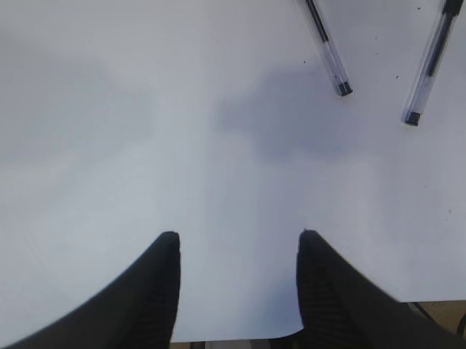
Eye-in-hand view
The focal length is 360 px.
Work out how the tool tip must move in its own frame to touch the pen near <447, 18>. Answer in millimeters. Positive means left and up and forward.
[-151, 77, 180]
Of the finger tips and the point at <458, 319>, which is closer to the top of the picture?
the finger tips
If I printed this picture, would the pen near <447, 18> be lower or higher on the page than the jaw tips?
higher
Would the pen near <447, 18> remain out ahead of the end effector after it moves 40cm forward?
no
